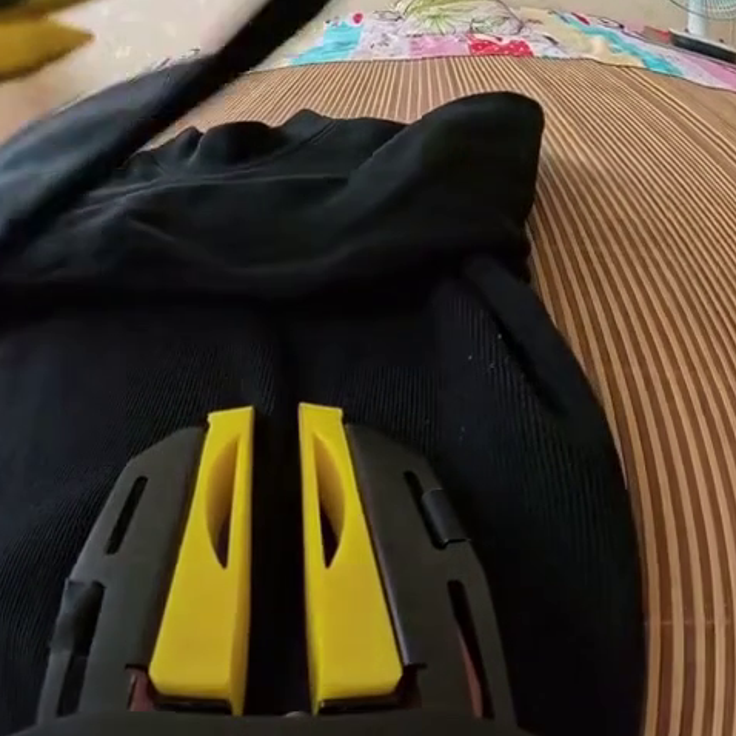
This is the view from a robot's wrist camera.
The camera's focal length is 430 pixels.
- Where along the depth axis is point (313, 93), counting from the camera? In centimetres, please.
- It's 56.2 cm away.
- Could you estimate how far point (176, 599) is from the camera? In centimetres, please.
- That's 6.2 cm.
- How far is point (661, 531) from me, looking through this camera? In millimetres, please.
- Roughly 130 mm.
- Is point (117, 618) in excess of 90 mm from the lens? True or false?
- False
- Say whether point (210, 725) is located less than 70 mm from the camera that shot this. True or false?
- True
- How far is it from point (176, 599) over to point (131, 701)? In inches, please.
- About 0.8 in apart.
